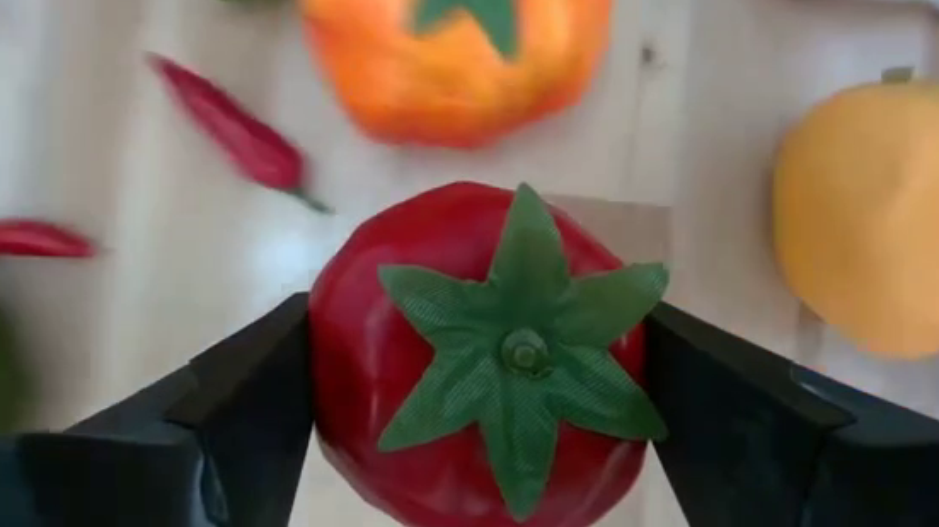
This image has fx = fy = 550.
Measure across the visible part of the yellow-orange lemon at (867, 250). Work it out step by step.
Actual span: about 7.1 cm
Endpoints: (867, 86), (867, 348)
Span in the image = 348 - 86 = 262 px
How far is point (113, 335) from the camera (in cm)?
17.9
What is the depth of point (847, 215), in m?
0.139
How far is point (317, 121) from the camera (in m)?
0.181
